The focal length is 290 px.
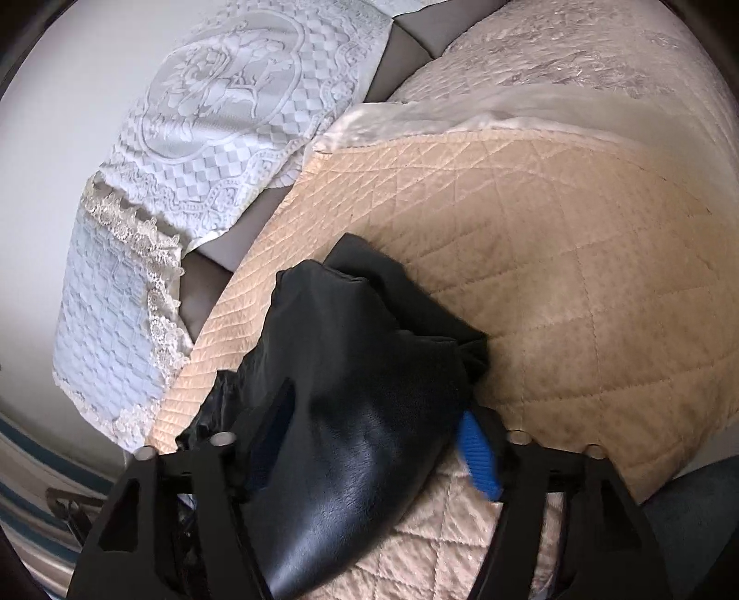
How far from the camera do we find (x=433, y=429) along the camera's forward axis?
104 millimetres

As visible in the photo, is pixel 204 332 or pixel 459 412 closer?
pixel 459 412

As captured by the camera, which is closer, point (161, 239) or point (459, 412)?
point (459, 412)

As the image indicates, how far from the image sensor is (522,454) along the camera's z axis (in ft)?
0.210

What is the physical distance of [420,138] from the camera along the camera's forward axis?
0.268m

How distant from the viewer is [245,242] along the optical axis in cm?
53.7

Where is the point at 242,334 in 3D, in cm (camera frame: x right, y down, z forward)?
(-20.9, 3.7, 44.2)

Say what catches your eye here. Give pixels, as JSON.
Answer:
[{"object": "black leather", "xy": [351, 416]}, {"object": "cover", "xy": [577, 285]}, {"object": "lace cushions", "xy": [221, 116]}]

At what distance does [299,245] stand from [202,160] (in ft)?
1.024

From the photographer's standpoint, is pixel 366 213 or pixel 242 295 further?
pixel 242 295

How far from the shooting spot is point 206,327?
0.548m

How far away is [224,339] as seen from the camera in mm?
479

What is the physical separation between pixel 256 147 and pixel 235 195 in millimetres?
103

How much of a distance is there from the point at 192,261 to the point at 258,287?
238 mm

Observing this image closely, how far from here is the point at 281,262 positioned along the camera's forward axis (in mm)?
406

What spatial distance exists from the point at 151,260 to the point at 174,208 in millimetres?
124

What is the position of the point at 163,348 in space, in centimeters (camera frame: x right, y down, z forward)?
(-48.1, 8.4, 54.1)

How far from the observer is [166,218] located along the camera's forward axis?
46.8 cm
